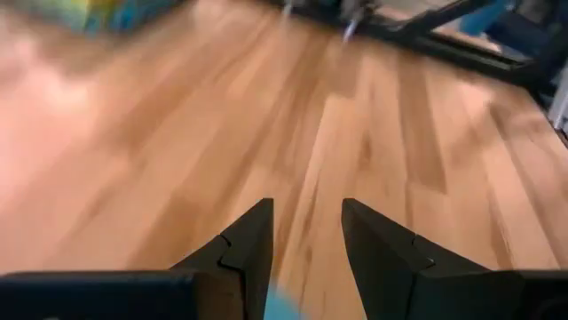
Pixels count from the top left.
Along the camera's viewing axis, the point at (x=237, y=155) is 24.1 cm out.
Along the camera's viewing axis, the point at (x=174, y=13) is 38.7 cm out.
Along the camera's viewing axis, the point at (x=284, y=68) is 35.1 cm out.
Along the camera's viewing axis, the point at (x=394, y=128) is 31.8 cm out.
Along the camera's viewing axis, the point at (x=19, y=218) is 16.9 cm out.
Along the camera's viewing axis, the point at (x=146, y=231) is 18.1 cm out.
